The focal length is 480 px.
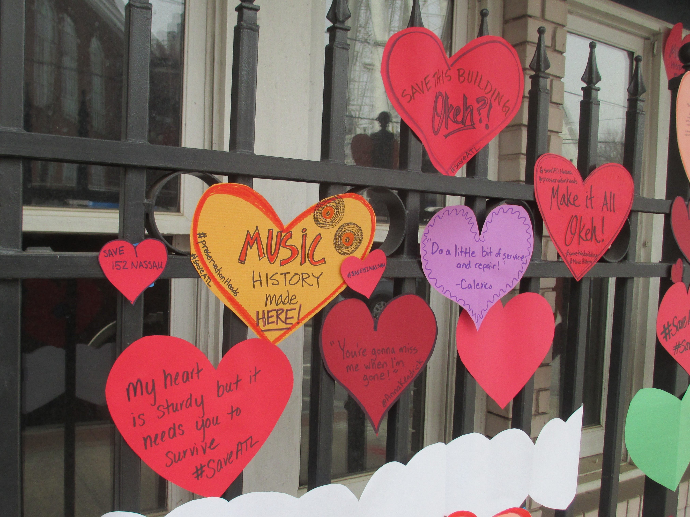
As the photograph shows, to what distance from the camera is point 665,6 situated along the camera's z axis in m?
2.49

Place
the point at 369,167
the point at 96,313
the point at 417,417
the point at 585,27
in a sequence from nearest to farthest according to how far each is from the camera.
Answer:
1. the point at 369,167
2. the point at 96,313
3. the point at 417,417
4. the point at 585,27

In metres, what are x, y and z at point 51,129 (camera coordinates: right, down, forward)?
(-0.81, -0.36, 1.32)

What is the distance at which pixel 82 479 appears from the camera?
1.47 metres

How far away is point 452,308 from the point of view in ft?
6.51

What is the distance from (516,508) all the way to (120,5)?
166 cm

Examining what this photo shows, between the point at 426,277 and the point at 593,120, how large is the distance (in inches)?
21.5

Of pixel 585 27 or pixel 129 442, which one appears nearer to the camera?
pixel 129 442

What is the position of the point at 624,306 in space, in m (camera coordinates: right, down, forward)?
(0.70, 0.12, 1.19)

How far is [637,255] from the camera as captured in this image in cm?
255

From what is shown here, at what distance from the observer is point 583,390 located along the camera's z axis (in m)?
2.30

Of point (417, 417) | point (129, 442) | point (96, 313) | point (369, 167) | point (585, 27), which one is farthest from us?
point (585, 27)

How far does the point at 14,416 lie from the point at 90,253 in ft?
0.85

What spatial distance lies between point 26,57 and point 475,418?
6.60 ft

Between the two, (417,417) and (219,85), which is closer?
(219,85)

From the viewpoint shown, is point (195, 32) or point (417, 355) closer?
point (417, 355)

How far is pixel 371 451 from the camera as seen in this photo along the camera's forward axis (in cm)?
196

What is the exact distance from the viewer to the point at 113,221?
52.8 inches

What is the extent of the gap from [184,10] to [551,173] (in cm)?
117

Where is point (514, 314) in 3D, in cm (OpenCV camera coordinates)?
(37, 12, 103)

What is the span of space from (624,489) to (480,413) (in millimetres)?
908

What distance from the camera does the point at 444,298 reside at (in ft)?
6.42

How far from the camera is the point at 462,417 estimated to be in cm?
101
